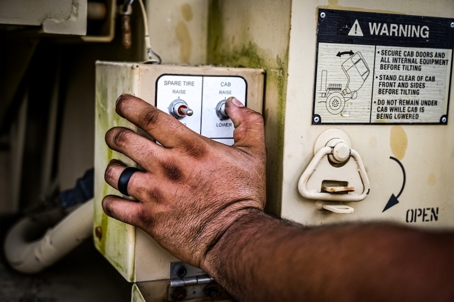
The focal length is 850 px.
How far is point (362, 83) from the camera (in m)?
0.89
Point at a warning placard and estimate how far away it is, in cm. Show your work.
Pixel: (382, 69)
Opposite edges: (316, 69), (450, 67)
Size in pixels = √((450 - 316)² + (69 - 67)²) = 134 px
True size ≈ 14.2 cm
Depth = focal length × true size / size in pixels = 850 × 14.2 / 134 = 90.1 cm
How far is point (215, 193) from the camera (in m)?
0.81
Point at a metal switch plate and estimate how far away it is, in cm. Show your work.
Pixel: (202, 102)
Opposite edges: (157, 83), (246, 104)
Size in pixels = √((246 - 157)² + (104 - 83)²) = 91 px
True size ≈ 9.5 cm
Depth = focal length × true size / size in pixels = 850 × 9.5 / 91 = 88.7 cm
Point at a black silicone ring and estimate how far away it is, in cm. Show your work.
Pixel: (126, 179)
Opposite edges: (120, 192), (131, 166)
Size in pixels = √((131 - 120)² + (192 - 166)²) = 28 px
True size ≈ 2.7 cm
Depth = focal length × true size / size in pixels = 850 × 2.7 / 28 = 82.0 cm
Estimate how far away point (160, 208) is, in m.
0.82
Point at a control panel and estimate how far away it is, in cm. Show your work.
Pixel: (187, 108)
Opposite edges: (122, 274), (187, 66)
Size in pixels = √((187 - 122)² + (274 - 66)²) = 218 px
True size ≈ 22.7 cm
Depth = focal length × true size / size in pixels = 850 × 22.7 / 218 = 88.5 cm
